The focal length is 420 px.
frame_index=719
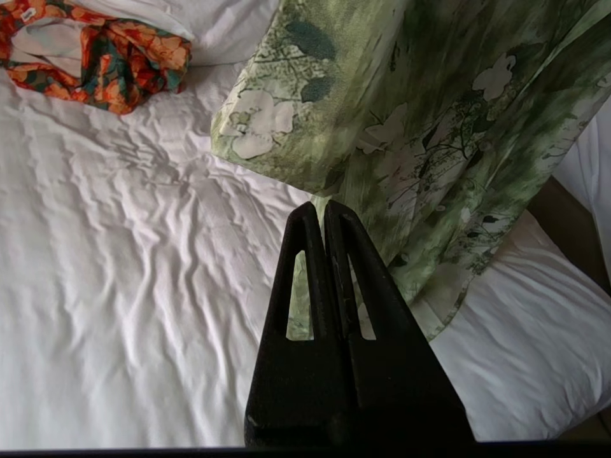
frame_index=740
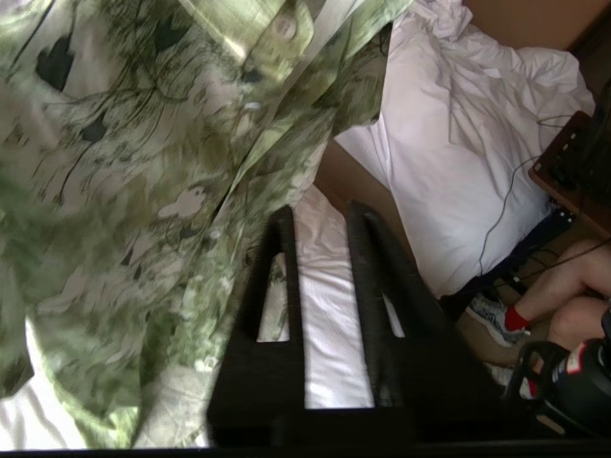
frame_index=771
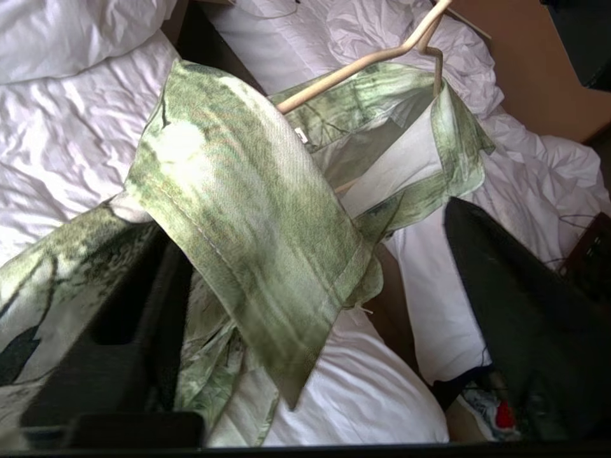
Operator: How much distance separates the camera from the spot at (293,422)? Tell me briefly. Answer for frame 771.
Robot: I'd say 64.3 cm.
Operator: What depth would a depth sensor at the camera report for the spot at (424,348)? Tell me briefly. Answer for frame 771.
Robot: Somewhere near 135.7 cm.
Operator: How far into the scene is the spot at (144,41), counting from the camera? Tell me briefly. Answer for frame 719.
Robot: Maybe 89.3 cm.
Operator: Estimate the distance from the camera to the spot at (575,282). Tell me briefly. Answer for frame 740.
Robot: It's about 140.0 cm away.
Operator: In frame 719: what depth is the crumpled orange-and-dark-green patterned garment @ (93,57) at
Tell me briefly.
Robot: I'd estimate 84.7 cm.
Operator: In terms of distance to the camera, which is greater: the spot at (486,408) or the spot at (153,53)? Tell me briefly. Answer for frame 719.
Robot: The spot at (153,53) is deeper.
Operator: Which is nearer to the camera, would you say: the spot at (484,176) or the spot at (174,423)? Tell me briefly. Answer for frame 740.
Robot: Looks like the spot at (174,423).
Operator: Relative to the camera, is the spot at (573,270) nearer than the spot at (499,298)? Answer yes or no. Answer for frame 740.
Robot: Yes
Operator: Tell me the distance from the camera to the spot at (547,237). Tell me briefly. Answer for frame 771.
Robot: It's about 135.5 cm away.
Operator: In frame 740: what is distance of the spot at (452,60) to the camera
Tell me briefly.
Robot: I'd estimate 159.6 cm.
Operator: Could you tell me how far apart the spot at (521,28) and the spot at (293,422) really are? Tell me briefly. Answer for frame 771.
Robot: Roughly 207.4 cm.
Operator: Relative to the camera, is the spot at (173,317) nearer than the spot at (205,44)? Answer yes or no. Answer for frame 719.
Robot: Yes
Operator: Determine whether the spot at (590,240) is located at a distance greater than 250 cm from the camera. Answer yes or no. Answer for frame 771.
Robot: No
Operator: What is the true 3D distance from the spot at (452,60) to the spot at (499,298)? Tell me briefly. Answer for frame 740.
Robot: ~98.0 cm
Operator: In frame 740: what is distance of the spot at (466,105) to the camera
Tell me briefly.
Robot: It's about 139.5 cm away.
